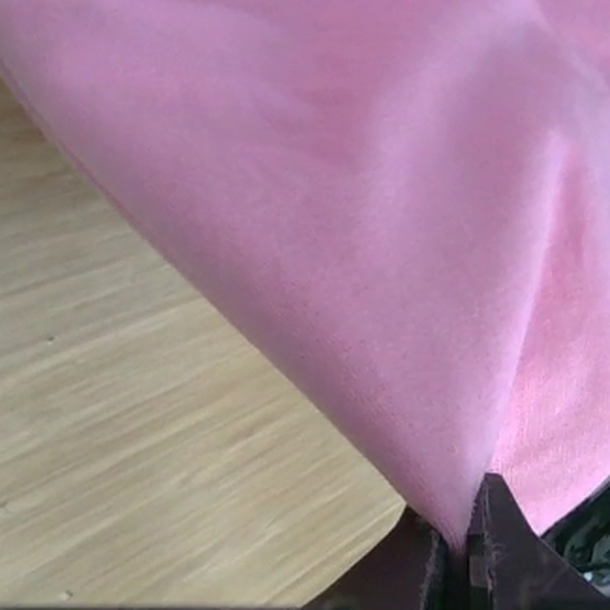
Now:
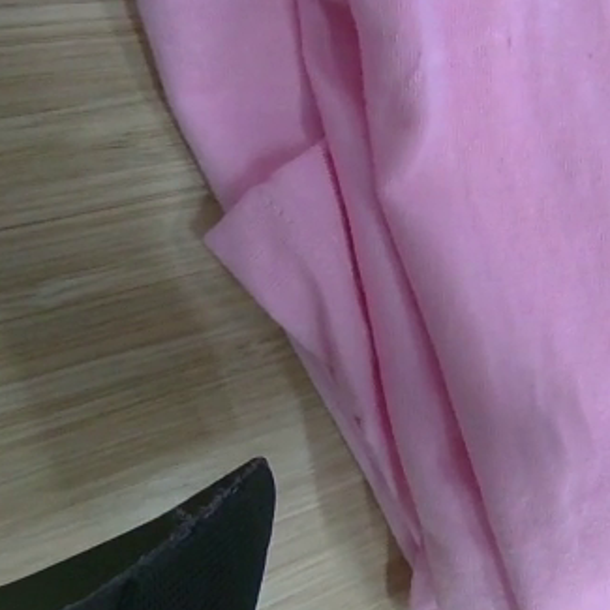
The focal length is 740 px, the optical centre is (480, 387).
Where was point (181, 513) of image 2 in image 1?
on the gripper
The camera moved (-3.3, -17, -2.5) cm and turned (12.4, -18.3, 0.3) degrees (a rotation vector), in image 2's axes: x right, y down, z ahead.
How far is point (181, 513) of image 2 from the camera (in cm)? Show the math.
Match in image 1: it moves with the camera, so can't triangulate
Depth ~ 11.5 cm
